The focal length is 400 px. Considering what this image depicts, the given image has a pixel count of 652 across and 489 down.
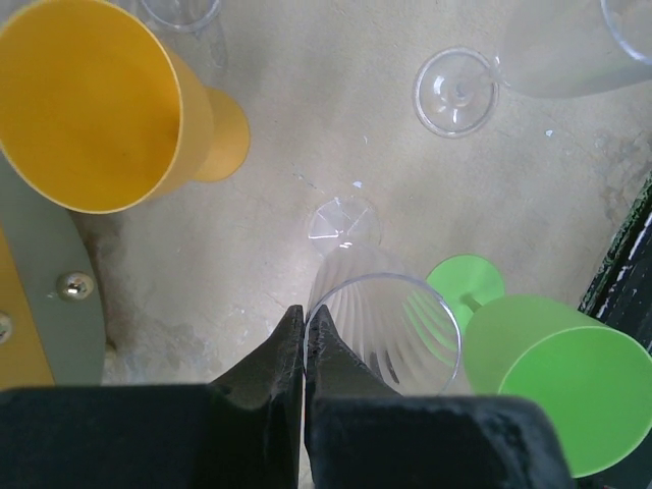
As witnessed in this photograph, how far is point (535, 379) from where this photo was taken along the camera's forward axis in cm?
24.2

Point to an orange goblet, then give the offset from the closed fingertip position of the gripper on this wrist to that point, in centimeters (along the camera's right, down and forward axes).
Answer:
(93,102), offset (-11.6, -10.1, 5.6)

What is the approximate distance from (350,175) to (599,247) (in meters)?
0.23

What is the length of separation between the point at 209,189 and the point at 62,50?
0.16m

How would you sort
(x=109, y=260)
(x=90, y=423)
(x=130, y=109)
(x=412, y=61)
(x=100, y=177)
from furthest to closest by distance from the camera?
(x=109, y=260), (x=412, y=61), (x=130, y=109), (x=100, y=177), (x=90, y=423)

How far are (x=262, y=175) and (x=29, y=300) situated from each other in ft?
0.60

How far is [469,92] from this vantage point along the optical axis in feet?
1.04

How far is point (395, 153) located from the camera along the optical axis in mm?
328

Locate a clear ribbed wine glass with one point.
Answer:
(382,337)

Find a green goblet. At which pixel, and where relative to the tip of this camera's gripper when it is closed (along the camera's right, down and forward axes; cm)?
(555,382), offset (14.5, 5.7, 9.1)

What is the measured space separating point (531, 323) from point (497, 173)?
0.551 feet

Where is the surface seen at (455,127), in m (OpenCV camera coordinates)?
(0.103, -0.099, 0.324)

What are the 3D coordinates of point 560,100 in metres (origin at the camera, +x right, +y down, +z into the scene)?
(0.188, -0.121, 0.321)

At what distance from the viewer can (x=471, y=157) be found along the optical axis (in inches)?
13.00

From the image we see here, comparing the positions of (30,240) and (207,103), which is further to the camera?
(30,240)

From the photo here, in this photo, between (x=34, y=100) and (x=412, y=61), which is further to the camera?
(x=412, y=61)

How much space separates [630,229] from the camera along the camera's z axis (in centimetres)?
34.5

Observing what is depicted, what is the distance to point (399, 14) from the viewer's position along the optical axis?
0.31 meters

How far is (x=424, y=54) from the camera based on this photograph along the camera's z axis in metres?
0.31

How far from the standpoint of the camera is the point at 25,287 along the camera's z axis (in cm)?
24.7
